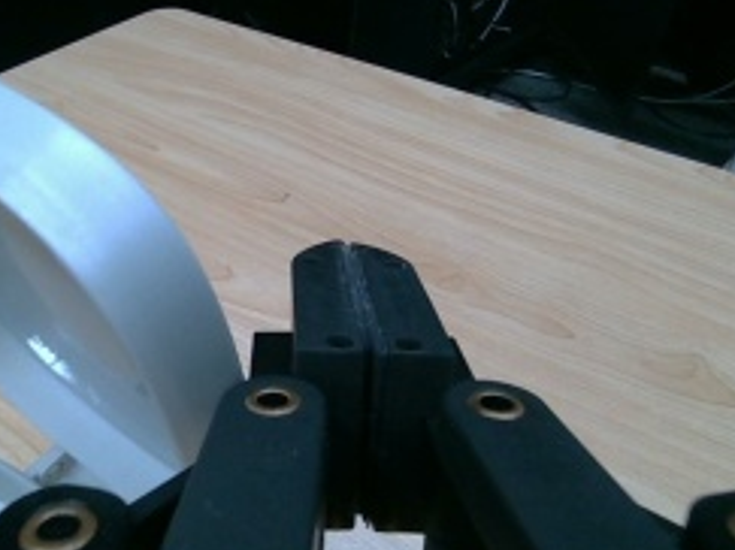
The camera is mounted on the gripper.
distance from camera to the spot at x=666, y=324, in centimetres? around 30.8 centimetres
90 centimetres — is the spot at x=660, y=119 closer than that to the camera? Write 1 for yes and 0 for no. 0
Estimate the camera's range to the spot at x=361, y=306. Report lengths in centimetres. around 9.4 centimetres
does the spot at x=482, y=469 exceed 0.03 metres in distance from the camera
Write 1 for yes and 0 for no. 1
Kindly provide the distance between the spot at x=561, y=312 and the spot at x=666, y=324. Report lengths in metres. around 0.046 metres
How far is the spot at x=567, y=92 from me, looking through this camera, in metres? around 1.659 metres
